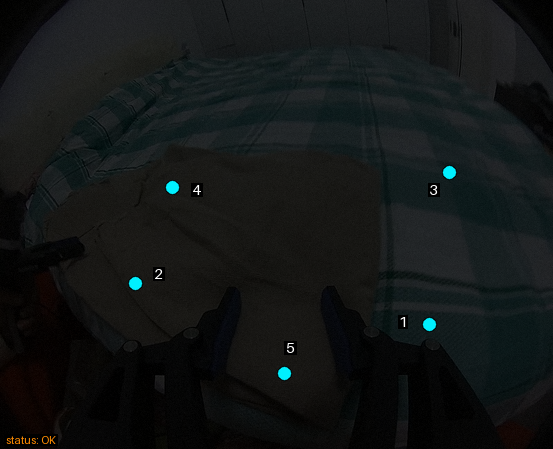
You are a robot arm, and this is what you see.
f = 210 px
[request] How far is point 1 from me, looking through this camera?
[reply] 10.0 centimetres.
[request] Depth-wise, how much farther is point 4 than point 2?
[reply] 7.7 centimetres.
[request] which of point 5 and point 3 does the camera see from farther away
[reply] Point 3.
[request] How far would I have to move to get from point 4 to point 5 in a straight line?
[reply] 21.3 centimetres.
